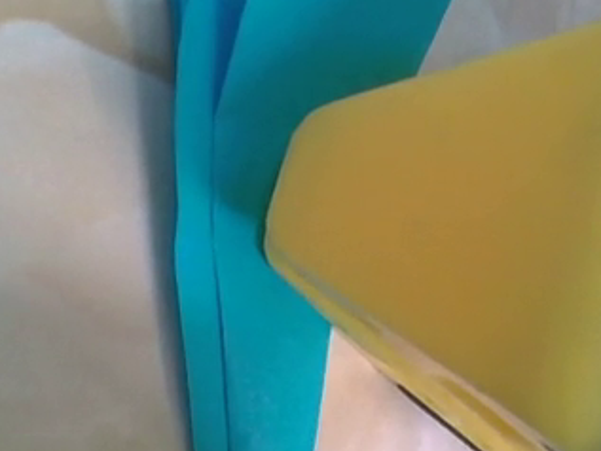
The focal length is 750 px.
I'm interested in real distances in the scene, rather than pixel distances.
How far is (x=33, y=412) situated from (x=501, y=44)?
0.103 metres

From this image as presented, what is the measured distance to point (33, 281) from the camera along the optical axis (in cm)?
7.1

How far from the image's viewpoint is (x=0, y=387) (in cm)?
6.8

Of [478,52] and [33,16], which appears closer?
[33,16]

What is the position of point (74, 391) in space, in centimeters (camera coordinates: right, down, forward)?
(-2.3, 1.7, 7.3)

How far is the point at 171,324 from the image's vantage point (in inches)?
3.24

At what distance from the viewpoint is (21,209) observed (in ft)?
0.230

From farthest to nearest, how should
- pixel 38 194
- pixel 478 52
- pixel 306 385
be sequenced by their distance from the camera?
pixel 478 52, pixel 306 385, pixel 38 194

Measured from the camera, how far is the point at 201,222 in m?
0.084

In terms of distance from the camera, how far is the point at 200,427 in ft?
0.274

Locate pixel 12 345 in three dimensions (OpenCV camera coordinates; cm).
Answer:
(-2.7, 1.1, 6.9)

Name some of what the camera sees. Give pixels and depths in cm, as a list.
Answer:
- narrow blue strip [251, 323]: 8.8 cm

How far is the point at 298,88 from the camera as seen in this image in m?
0.089

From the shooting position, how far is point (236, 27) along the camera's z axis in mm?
85

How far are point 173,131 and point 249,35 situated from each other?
0.045 ft

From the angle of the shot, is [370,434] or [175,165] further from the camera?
[370,434]

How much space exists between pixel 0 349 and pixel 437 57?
0.082 m
